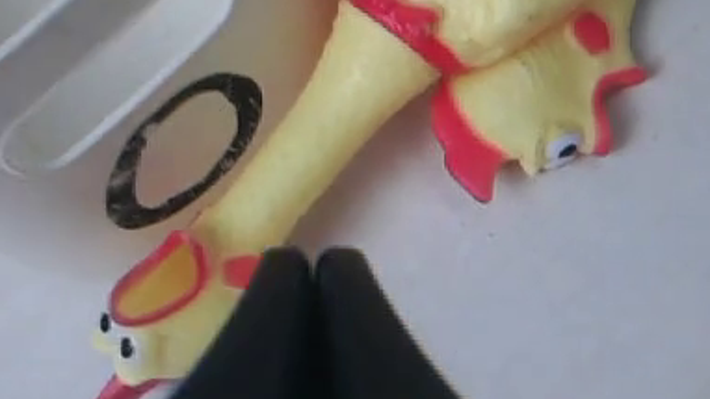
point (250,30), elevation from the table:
8.0 centimeters
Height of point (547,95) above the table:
2.8 centimeters
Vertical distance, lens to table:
30.6 centimeters
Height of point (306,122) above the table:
5.4 centimeters
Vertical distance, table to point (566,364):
0.0 centimeters
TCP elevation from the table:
19.1 centimeters
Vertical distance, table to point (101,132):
9.3 centimeters
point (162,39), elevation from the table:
9.3 centimeters
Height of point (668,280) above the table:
0.0 centimeters
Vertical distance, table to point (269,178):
5.1 centimeters
